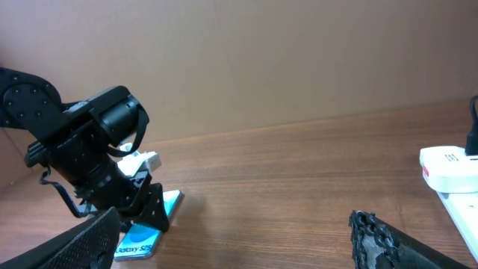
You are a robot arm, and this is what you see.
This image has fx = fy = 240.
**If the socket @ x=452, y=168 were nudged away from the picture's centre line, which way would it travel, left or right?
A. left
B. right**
B

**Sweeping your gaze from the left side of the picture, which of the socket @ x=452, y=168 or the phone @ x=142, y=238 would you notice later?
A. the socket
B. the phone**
A

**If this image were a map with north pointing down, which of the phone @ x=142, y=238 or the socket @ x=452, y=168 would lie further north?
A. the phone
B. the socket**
A

